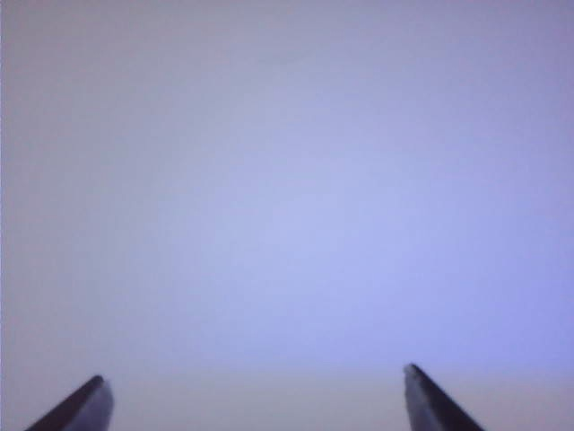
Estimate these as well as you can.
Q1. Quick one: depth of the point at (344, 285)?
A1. 0.393 m.

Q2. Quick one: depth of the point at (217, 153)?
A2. 0.390 m.

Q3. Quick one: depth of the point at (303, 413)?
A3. 0.392 m.

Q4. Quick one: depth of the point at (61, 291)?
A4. 0.389 m.

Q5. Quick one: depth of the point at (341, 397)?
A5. 0.393 m.

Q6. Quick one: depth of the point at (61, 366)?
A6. 0.387 m.

